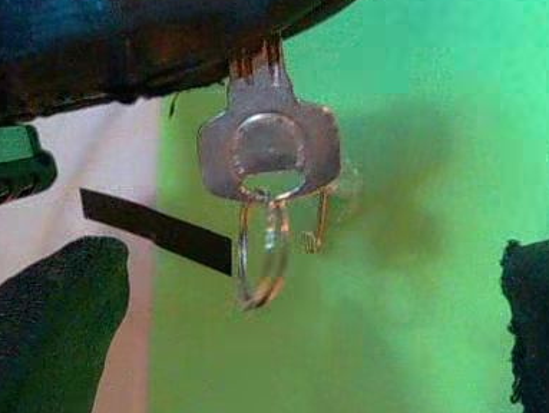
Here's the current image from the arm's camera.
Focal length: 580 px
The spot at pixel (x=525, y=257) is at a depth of 10cm.
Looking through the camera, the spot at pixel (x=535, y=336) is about 9cm away.
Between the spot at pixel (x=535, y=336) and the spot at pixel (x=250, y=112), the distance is 6cm.
